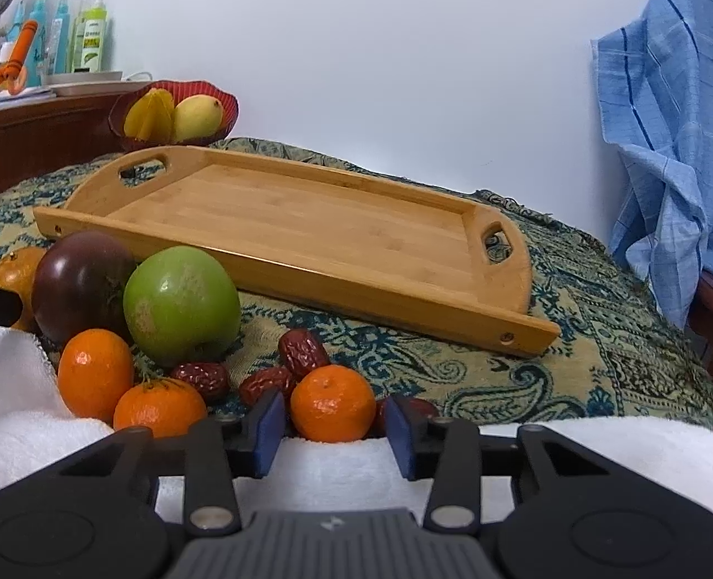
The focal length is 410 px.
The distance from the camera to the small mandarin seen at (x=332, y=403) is 162 millimetres.
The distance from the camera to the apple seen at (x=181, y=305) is 165 millimetres.
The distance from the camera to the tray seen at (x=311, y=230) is 327 millimetres.
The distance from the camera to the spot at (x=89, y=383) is 140 millimetres.
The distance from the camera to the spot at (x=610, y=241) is 713 millimetres.
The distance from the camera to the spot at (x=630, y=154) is 551 millimetres.
